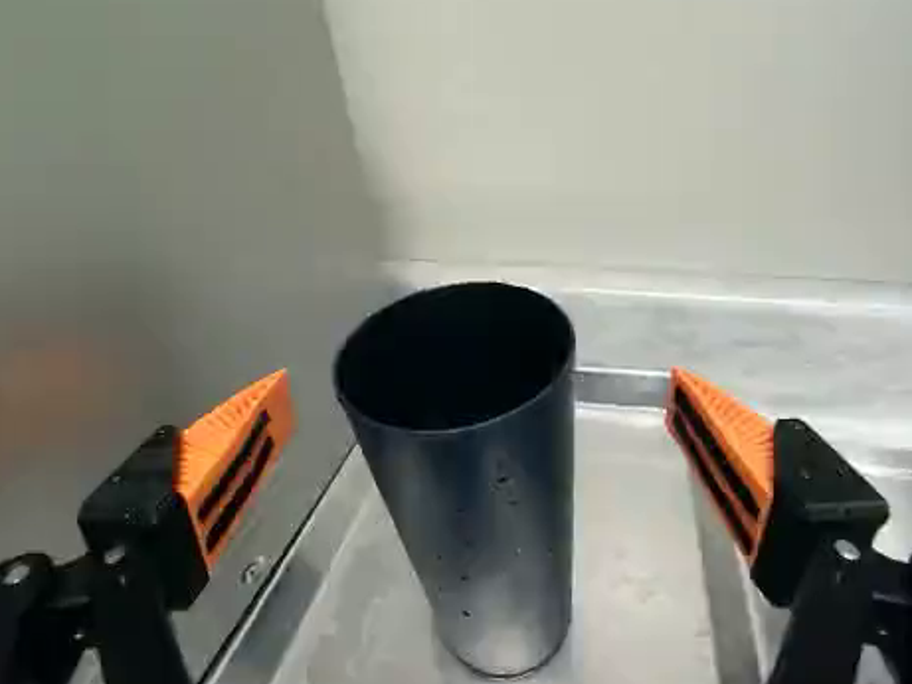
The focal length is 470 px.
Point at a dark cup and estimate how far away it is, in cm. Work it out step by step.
Pixel: (454, 378)
Edges: (451, 650), (455, 285)
Size in pixels = sqrt((455 - 451)**2 + (650 - 285)**2) = 365 px
Actual size ~ 16.9 cm
Depth = focal length * actual size / size in pixels = 470 * 16.9 / 365 = 21.8 cm
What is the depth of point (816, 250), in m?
0.316
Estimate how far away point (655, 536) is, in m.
0.271
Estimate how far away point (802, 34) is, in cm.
26.5
